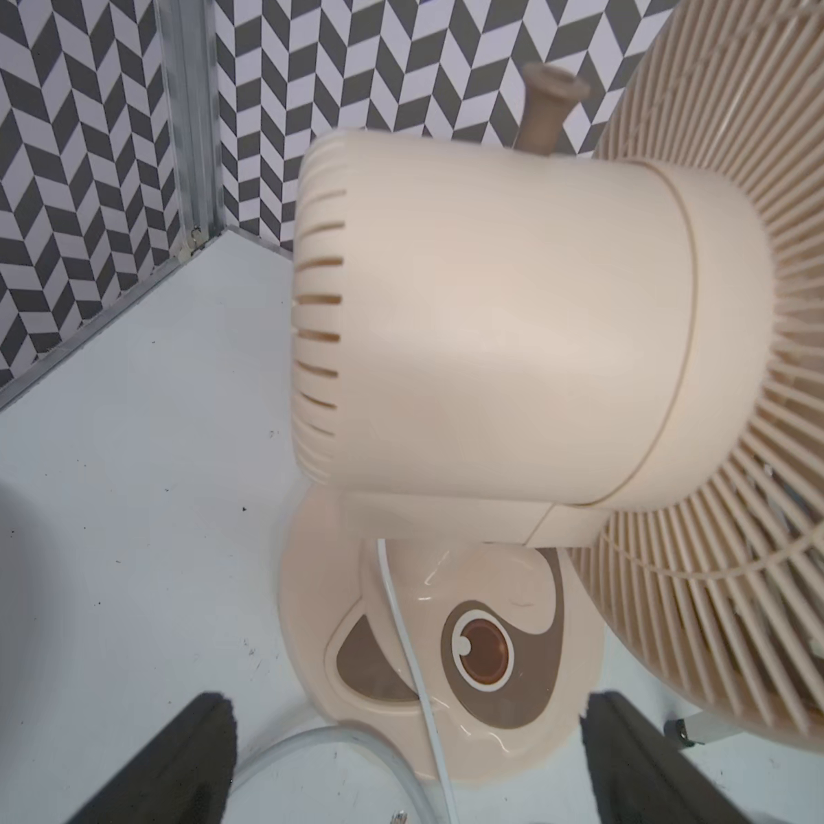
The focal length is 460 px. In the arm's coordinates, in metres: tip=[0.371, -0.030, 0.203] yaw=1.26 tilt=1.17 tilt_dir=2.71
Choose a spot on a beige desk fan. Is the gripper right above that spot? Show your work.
Beige desk fan: pixel (508, 320)
Where the gripper would land: (268, 773)
Gap right in the picture ≈ 0.021 m
Gap up in the picture ≈ 0.062 m
Picture right, in the arm's axes = (cos(yaw), sin(yaw)) = (cos(1.26), sin(1.26)) = (0.306, 0.952)
Picture up, in the arm's axes = (-sin(yaw), cos(yaw)) = (-0.952, 0.306)
Move = gap right * picture right + gap up * picture up = 0.021 * (0.306, 0.952) + 0.062 * (-0.952, 0.306) = (-0.053, 0.039) m
New position = tip + move = (0.371, -0.030) + (-0.053, 0.039) = (0.318, 0.009) m
Length of the move = sqrt((-0.053)^2 + 0.039^2) = 0.066 m
Lined up (within 0.02 m)? 0.066 >= 0.02, so no
